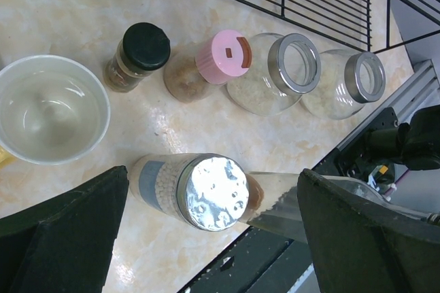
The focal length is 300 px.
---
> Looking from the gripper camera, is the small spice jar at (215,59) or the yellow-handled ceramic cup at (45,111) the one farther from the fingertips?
The yellow-handled ceramic cup
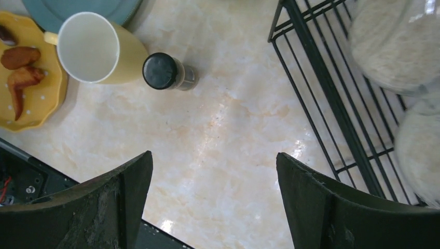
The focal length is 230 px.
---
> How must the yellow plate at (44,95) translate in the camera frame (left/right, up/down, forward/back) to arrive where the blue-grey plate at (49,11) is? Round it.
Right 3 centimetres; up 13 centimetres; back 3 centimetres
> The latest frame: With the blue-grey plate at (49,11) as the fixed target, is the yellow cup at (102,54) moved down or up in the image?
Up
